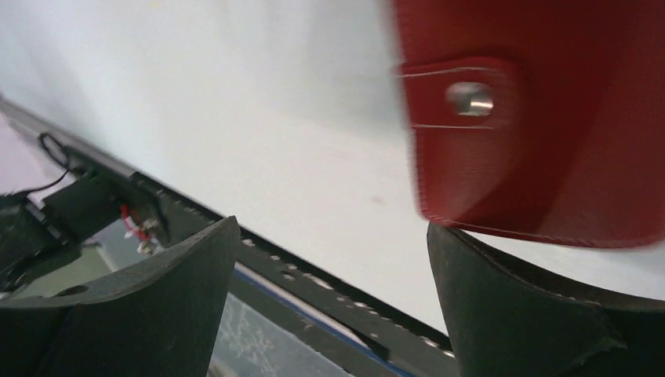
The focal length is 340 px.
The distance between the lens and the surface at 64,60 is 30.1 centimetres.
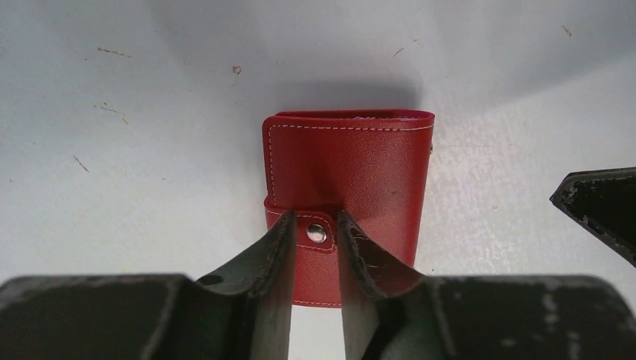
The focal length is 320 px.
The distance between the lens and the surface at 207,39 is 14.4 centimetres.
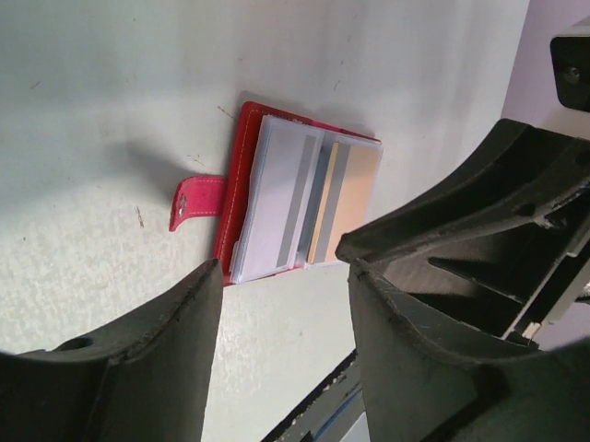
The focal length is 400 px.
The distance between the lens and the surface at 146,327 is 8.4 centimetres.
